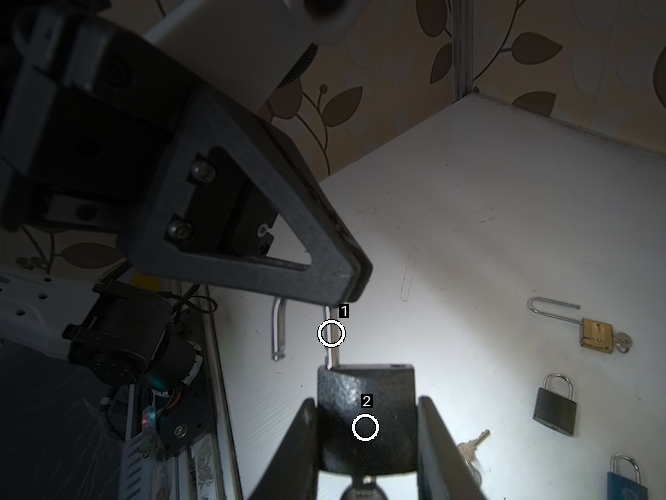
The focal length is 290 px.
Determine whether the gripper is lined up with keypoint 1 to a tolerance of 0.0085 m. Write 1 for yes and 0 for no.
0
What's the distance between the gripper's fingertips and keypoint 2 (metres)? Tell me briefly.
About 0.009 m straight-line.
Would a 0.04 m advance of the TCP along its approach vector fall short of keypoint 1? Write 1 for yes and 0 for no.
0
